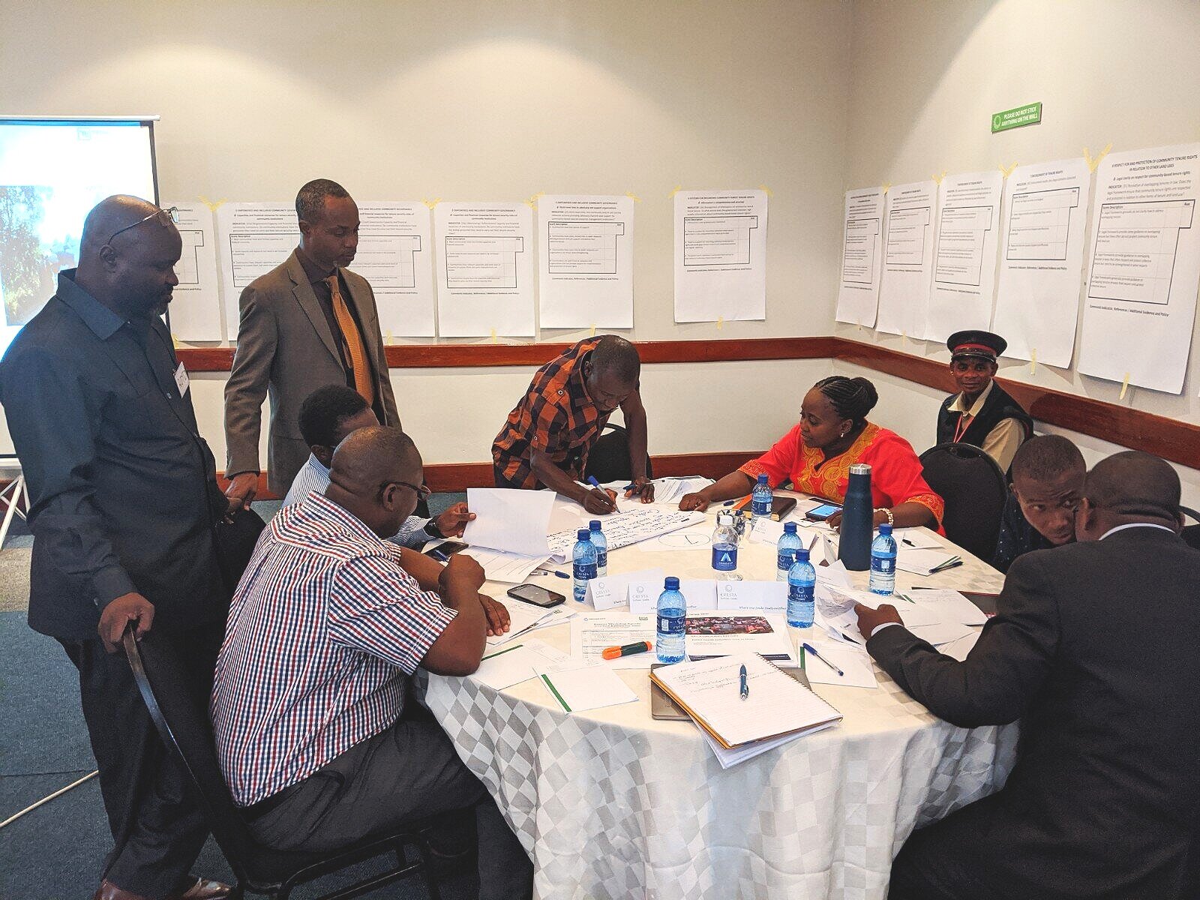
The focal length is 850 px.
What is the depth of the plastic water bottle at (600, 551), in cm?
226.4
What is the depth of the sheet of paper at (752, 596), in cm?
201.4
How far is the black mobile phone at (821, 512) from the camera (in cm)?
267.8
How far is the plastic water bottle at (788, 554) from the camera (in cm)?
224.2
